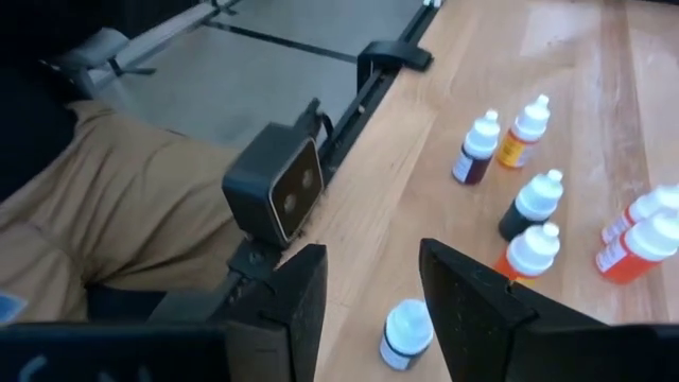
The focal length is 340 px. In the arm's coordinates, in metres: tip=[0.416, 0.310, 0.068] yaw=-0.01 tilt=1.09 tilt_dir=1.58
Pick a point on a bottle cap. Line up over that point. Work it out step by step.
Bottle cap: at (408, 322)
Spot straight below the gripper: (369, 328)
Gap right in the picture ~ 0.014 m
Gap up in the picture ~ -0.010 m
Picture right, in the arm's axes = (cos(yaw), sin(yaw)) = (cos(-0.01), sin(-0.01)) = (1.000, -0.010)
Picture up, in the arm's axes = (-sin(yaw), cos(yaw)) = (0.010, 1.000)
Move = gap right * picture right + gap up * picture up = 0.014 * (1.000, -0.010) + (-0.010) * (0.010, 1.000) = (0.014, -0.010) m
New position = tip + move = (0.416, 0.310) + (0.014, -0.010) = (0.430, 0.300) m
Distance to move = sqrt(0.014**2 + (-0.010)**2) = 0.017 m
Lined up to begin with (within 0.02 m)? 0.017 < 0.02, so yes
